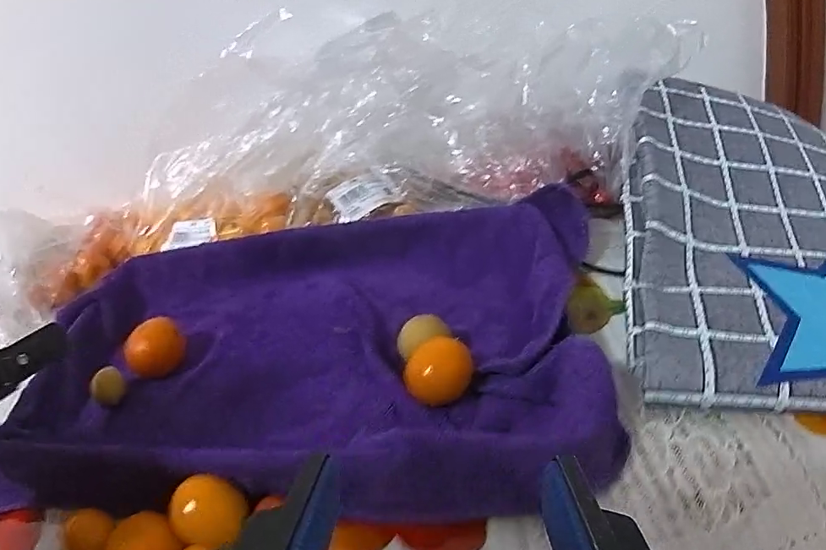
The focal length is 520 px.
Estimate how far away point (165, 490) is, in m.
0.208
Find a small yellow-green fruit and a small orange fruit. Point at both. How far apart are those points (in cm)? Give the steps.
Small yellow-green fruit: pixel (421, 329), depth ≈ 26.8 cm
Small orange fruit: pixel (440, 367), depth ≈ 24.1 cm
Difference across the image ≈ 2.0 cm
Depth difference = 26.8 - 24.1 = 2.7 cm
Straight-line distance = √(difference across the image² + depth difference²) = √(2.0² + 2.7²) = 3.4 cm
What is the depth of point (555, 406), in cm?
22.9
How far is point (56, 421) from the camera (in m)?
0.263
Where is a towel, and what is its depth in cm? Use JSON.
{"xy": [290, 321], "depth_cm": 32.8}
